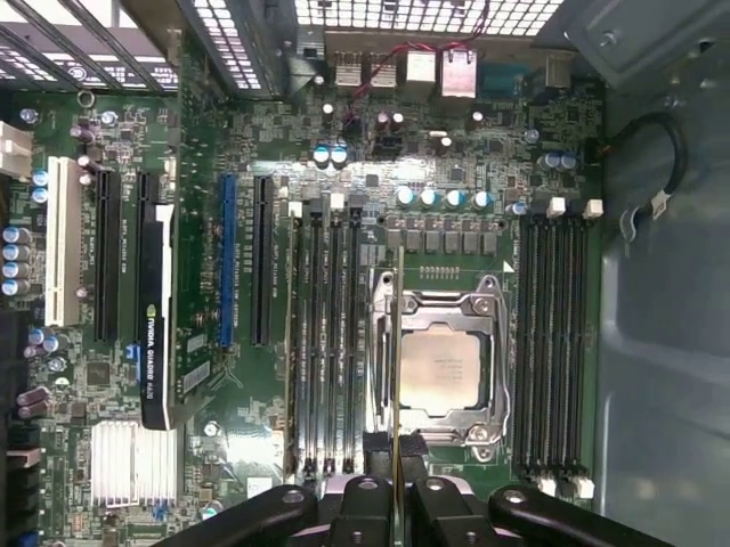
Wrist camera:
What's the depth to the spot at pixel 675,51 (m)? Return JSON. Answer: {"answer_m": 0.169}
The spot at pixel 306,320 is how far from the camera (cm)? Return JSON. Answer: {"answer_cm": 24.3}
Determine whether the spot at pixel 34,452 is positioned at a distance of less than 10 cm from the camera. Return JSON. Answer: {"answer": false}
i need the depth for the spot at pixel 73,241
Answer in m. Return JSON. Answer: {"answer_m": 0.232}
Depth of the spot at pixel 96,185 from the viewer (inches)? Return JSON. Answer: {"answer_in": 9.1}
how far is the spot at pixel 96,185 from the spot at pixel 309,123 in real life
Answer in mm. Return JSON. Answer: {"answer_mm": 115}
